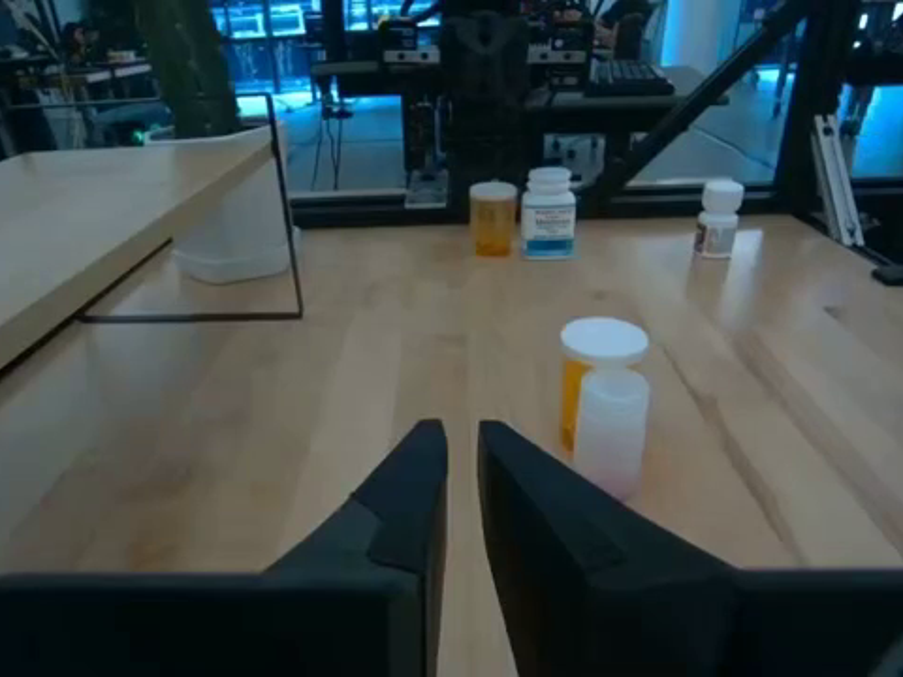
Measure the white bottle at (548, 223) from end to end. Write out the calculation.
Physical span ~ 8.5 cm
Edge pixels: (548, 168), (548, 258)
Span in the image = 258 - 168 = 90 px
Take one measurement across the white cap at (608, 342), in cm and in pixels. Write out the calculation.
Physical span ~ 4.3 cm
Edge pixels: (563, 342), (648, 342)
Span in the image = 648 - 563 = 85 px
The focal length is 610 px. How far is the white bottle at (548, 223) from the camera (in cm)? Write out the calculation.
Depth = focal length * physical span / span in the image = 610 * 8.5 / 90 = 57.6 cm
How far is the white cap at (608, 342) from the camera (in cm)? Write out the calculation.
Depth = focal length * physical span / span in the image = 610 * 4.3 / 85 = 30.9 cm
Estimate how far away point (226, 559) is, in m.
0.285
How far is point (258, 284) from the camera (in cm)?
58.6
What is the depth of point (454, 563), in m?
0.275
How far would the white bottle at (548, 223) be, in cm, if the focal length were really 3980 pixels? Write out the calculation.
Depth = focal length * physical span / span in the image = 3980 * 8.5 / 90 = 375.9 cm
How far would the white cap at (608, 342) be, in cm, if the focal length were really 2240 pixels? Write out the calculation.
Depth = focal length * physical span / span in the image = 2240 * 4.3 / 85 = 113.3 cm
